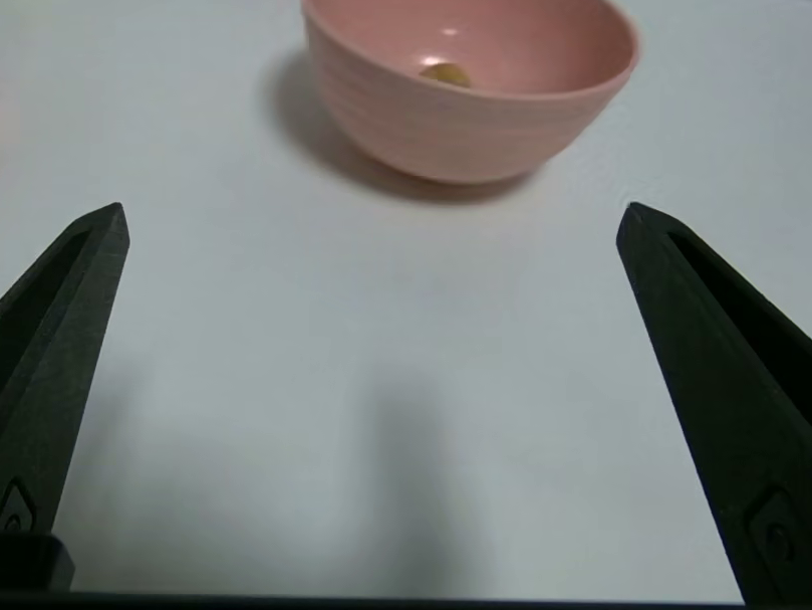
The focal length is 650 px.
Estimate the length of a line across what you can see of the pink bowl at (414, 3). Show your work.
Actual size ≈ 12.4 cm
Edge pixels: (307, 38), (617, 90)
Size in the image = √((617 - 307)² + (90 - 38)²) = 314 px
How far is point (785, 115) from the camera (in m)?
0.396
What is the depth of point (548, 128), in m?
0.258
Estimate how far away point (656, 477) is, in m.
0.219
